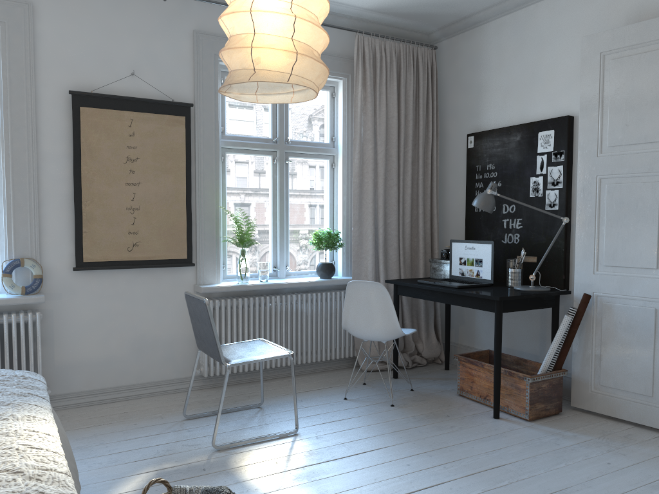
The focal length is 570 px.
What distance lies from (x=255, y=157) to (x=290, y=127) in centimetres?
39

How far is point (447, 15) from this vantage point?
448cm

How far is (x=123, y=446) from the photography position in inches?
120

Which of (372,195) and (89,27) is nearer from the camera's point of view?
(89,27)

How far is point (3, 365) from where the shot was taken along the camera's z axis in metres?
3.51

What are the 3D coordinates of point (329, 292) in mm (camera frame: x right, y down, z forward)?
(-3, 279, 4479)

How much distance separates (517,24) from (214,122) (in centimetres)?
232

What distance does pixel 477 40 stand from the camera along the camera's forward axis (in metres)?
4.53

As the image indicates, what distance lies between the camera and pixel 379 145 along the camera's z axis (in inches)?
177

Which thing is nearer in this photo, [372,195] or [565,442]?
[565,442]

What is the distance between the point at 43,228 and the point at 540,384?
3.22 metres

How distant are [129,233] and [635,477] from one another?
3.23m

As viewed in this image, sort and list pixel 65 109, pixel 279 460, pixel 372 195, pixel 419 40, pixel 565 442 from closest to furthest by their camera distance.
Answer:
pixel 279 460
pixel 565 442
pixel 65 109
pixel 372 195
pixel 419 40

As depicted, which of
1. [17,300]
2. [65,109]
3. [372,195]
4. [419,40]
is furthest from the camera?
[419,40]

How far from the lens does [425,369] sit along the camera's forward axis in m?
4.66

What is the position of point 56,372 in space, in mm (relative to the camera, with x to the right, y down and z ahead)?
(-1754, 741, 3664)

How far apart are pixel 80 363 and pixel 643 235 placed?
140 inches

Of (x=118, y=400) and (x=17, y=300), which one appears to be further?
(x=118, y=400)

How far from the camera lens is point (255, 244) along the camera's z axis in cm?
443

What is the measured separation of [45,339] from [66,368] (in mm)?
237

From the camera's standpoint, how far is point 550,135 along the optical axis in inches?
153

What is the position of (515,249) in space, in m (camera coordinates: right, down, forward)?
(1.36, -0.06, 4.18)

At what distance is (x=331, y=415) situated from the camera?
3549 millimetres
